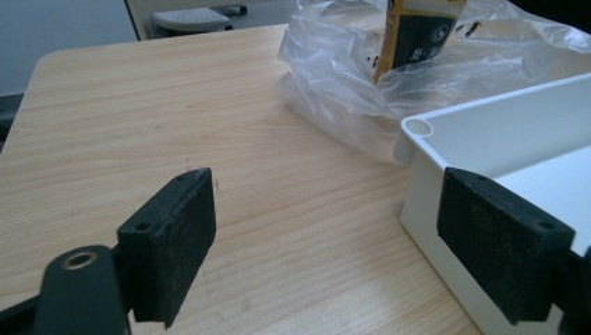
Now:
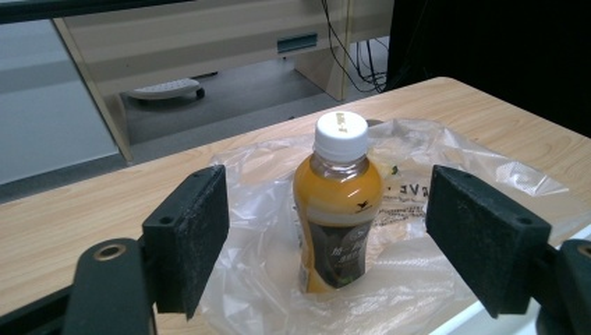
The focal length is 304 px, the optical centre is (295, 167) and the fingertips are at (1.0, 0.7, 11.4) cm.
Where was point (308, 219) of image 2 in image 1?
[401, 13]
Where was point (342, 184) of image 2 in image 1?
out of view
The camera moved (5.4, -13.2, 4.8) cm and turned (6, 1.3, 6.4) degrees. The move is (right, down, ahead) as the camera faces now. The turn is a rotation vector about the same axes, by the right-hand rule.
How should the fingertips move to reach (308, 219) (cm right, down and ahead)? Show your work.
Match in image 1: (401, 13)
Lens distortion: small
Corrected for the turn = (401, 13) rotated by (-6, -1.3, -6.4) degrees = (373, 42)
Parallax in y = 42 − 219 = -177 px
Pixels from centre = 42 − 167 = -125 px
Depth = (focal length × move down − pixels from centre × move ahead) ÷ parallax = (304 × (-13.2) − (-125) × 4.8) ÷ (-177) = (-4012.8 − (-600)) ÷ (-177) = -3412.8 ÷ (-177) = 19.3 cm
Right of the camera = (x − centre x) × depth ÷ focal length = (308 − 295) × 19.3 ÷ 304 = 0.8 cm
Down from the camera = (y − centre y) × depth ÷ focal length = (219 − 167) × 19.3 ÷ 304 = 3.3 cm
From the fingertips = (right, down, depth) − fingertips = (0.8, 3.3, 19.3) − (1.0, 0.7, 11.4) = (-0.2, 2.6, 7.9) cm
Between the fingers? no
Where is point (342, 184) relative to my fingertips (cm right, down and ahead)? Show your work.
Match in image 1: out of view, so can't triangulate
Depth by eye ≈ 17.4 cm
Right of the camera = (x − centre x) × depth ÷ focal length = (342 − 295) × 17.4 ÷ 304 = 2.7 cm
Down from the camera = (y − centre y) × depth ÷ focal length = (184 − 167) × 17.4 ÷ 304 = 1.0 cm
From the fingertips = (right, down, depth) − fingertips = (2.7, 1.0, 17.4) − (1.0, 0.7, 11.4) = (1.7, 0.3, 6.0) cm
Between the fingers? no
